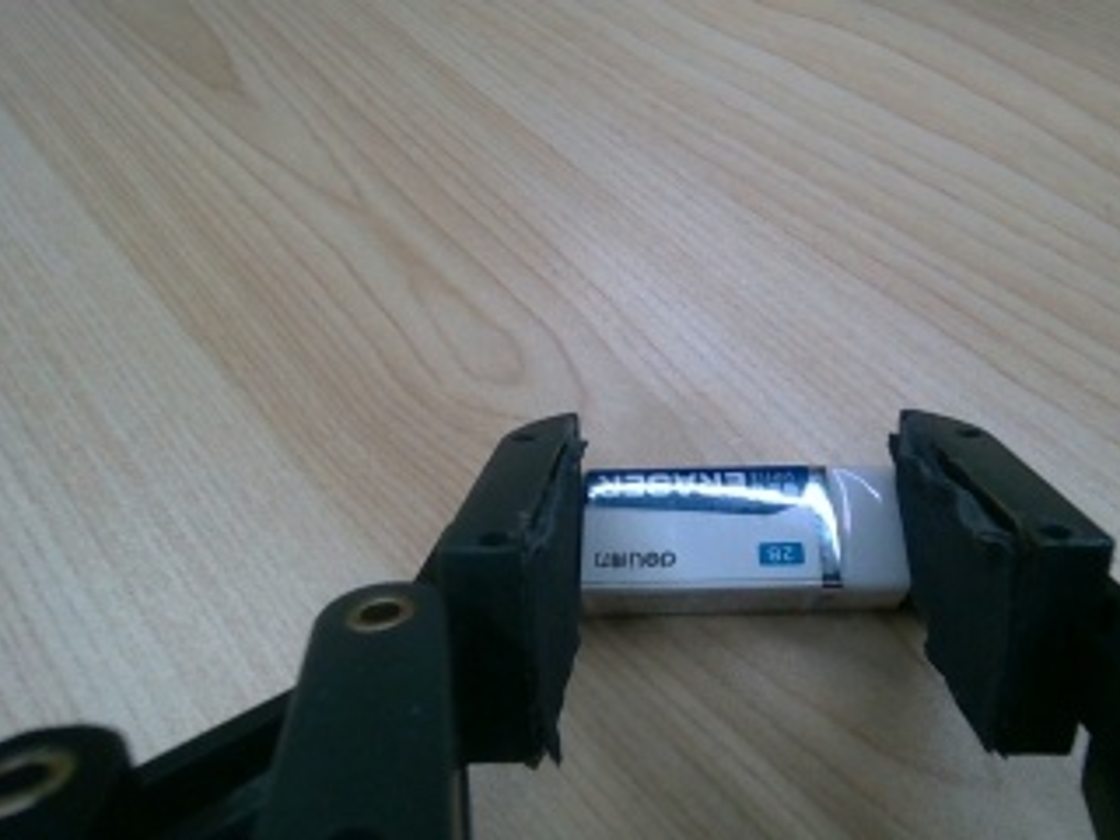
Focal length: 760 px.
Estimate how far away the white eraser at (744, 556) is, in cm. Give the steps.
Physical span ≈ 1.6 cm
Edges: (742, 465), (746, 609)
Span in pixels = sqrt((746 - 742)^2 + (609 - 465)^2) = 144 px
Depth = focal length * physical span / span in pixels = 760 * 1.6 / 144 = 8.4 cm
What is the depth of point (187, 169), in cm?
15.3
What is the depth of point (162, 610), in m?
0.106
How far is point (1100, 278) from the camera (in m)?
0.137
